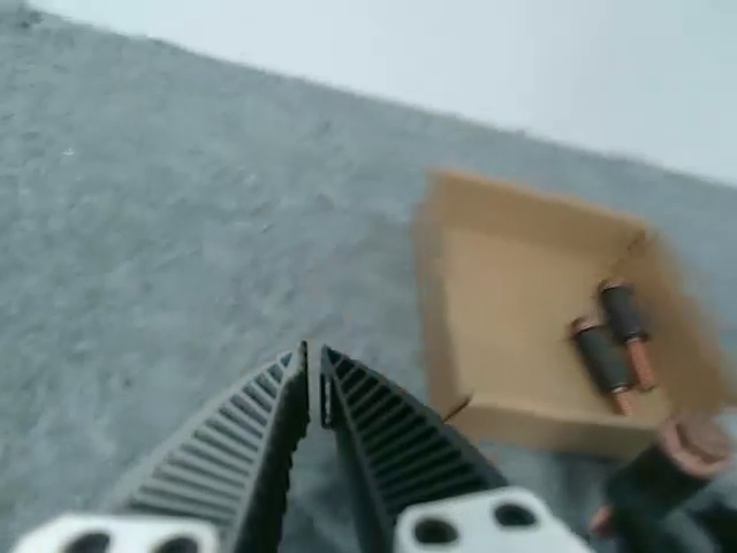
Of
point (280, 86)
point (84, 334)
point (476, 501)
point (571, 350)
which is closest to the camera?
point (476, 501)

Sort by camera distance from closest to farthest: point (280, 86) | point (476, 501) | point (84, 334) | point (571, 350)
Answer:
point (476, 501) → point (84, 334) → point (571, 350) → point (280, 86)

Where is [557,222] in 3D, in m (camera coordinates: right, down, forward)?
(0.123, -0.037, 0.336)

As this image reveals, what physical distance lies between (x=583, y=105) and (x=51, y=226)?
410 mm

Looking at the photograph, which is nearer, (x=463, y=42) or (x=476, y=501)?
(x=476, y=501)

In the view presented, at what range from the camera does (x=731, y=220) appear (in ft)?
1.520

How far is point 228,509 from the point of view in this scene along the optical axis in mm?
76

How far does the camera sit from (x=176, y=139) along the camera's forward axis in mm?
329

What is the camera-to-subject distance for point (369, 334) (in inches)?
10.66

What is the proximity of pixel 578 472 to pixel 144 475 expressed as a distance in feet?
0.745

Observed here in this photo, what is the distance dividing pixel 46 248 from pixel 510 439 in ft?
0.787

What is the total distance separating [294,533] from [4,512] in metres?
0.102

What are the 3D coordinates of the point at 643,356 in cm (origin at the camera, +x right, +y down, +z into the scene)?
(15.8, 4.4, 29.8)

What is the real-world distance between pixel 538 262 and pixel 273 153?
0.624ft

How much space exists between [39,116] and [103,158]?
51 mm

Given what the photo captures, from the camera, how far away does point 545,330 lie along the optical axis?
12.02 inches

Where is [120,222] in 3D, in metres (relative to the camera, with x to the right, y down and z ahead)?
(-0.130, -0.030, 0.275)

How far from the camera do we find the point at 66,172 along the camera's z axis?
28.7cm

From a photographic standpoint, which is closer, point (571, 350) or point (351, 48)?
point (571, 350)

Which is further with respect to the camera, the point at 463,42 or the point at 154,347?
the point at 463,42

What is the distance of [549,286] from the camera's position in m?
0.332

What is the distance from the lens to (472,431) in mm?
236

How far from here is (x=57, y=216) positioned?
26.6 centimetres
